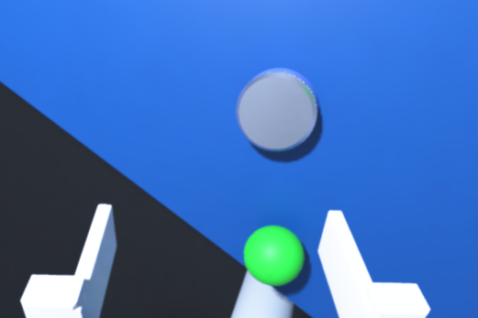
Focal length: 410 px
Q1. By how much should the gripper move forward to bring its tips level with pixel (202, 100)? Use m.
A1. 0.332 m

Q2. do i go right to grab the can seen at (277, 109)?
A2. Yes

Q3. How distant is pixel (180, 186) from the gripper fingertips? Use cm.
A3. 38.3 cm

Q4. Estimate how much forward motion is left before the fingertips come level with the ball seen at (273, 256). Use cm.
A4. 21.1 cm

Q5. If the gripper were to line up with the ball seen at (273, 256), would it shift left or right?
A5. Right

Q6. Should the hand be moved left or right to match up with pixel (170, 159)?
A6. Left

